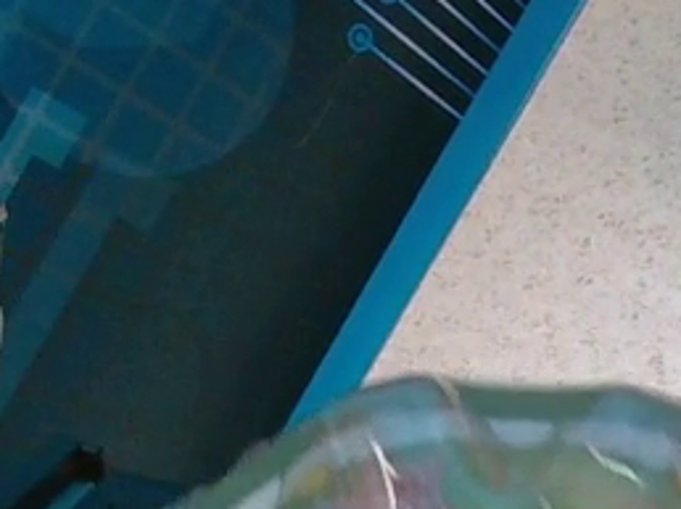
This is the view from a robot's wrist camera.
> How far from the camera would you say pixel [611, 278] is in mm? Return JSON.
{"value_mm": 543}
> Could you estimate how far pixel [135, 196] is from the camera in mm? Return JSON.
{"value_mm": 666}
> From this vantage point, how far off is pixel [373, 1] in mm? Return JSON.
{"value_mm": 703}
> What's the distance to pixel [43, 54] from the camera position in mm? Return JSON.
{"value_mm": 628}
